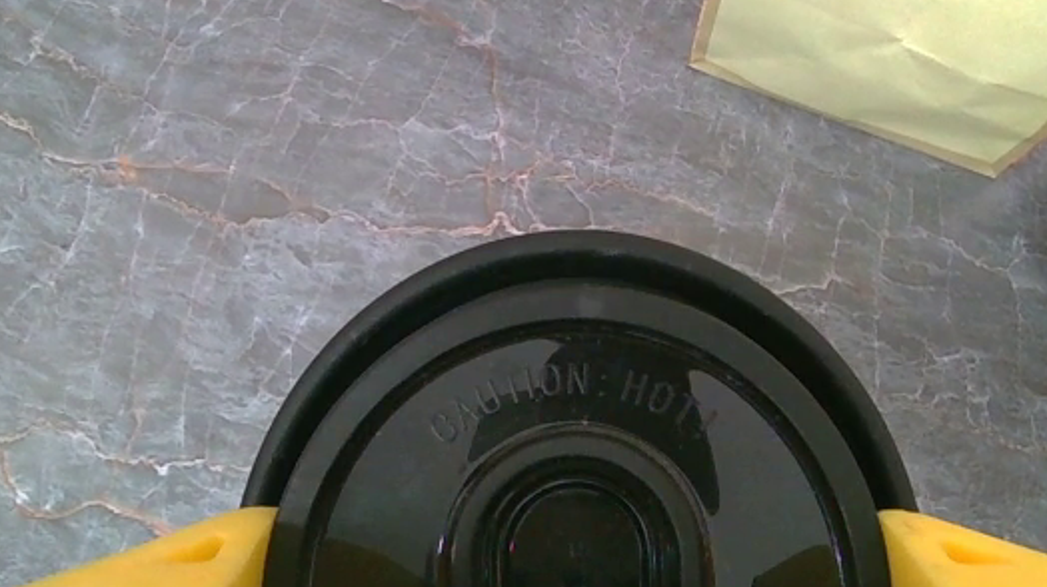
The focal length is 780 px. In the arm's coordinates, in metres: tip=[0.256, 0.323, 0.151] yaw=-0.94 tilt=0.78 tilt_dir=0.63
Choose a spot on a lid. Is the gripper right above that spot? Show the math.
Lid: at (564, 484)
Spot straight below the gripper: (586, 552)
Error right in the picture ≈ -0.002 m
Error up in the picture ≈ 0.008 m
Picture right, in the arm's axes = (cos(yaw), sin(yaw)) = (cos(-0.94), sin(-0.94)) = (0.590, -0.808)
Picture up, in the arm's axes = (-sin(yaw), cos(yaw)) = (0.808, 0.590)
Move = error right * picture right + error up * picture up = -0.002 * (0.590, -0.808) + 0.008 * (0.808, 0.590) = (0.005, 0.006) m
Goal = tip + move = (0.256, 0.323) + (0.005, 0.006) = (0.261, 0.329) m
Length of the move = sqrt(0.005^2 + 0.006^2) = 0.008 m
Lined up (within 0.02 m)? 0.008 < 0.02, so yes
